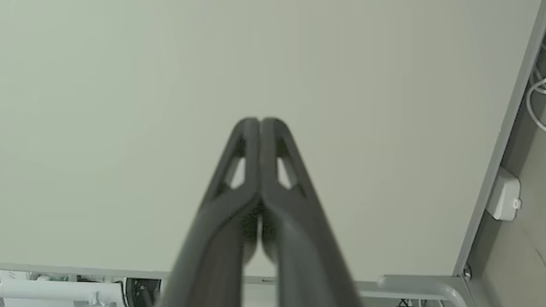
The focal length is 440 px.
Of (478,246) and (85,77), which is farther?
(478,246)

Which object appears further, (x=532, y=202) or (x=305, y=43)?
(x=532, y=202)

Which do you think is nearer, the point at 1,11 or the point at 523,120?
the point at 1,11

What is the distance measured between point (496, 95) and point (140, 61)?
0.636 m

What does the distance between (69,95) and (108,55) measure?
116 millimetres

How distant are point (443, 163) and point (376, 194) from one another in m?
0.146

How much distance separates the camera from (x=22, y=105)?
79.4cm

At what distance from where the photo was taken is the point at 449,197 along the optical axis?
917 mm

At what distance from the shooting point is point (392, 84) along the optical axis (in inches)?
30.37

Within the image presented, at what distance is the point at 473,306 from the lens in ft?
3.221

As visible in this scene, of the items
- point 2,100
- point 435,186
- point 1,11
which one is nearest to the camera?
point 1,11

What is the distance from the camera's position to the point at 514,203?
0.915m

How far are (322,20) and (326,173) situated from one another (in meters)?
0.312

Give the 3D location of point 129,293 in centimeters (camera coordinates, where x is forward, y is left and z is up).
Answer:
(128.5, 41.0, -39.6)

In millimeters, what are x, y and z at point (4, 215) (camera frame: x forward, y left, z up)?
(946, 582, -134)

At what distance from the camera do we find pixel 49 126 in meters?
0.820

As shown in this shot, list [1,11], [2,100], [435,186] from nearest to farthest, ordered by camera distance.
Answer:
[1,11] → [2,100] → [435,186]

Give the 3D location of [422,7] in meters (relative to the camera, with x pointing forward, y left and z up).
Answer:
(0.694, -0.241, 0.236)

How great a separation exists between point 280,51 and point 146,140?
0.313m

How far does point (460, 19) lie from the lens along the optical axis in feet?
2.318

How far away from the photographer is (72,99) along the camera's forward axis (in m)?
0.788

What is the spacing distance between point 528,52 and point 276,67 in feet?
1.415

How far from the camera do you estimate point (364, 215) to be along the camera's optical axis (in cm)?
94.6
